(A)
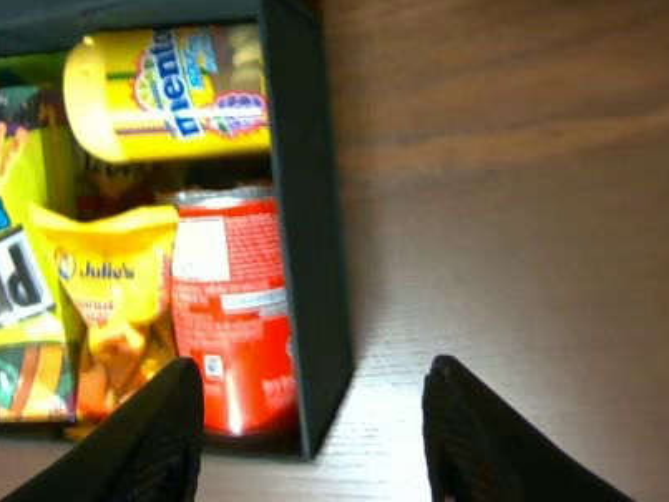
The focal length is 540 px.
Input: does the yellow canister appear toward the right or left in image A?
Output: Left.
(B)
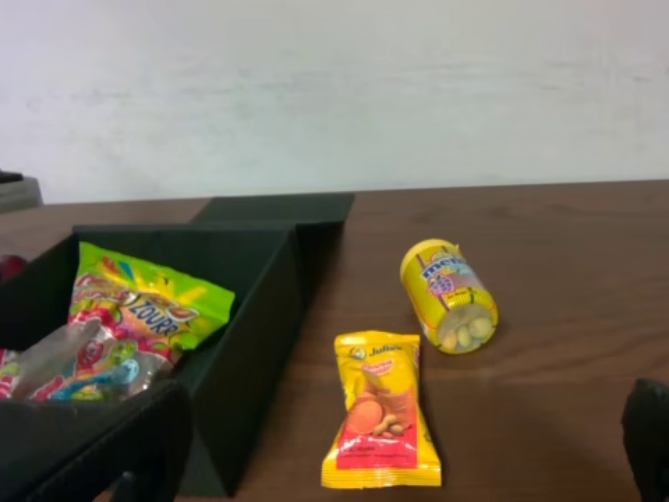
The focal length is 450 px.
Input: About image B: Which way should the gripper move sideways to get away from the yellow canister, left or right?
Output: Left.
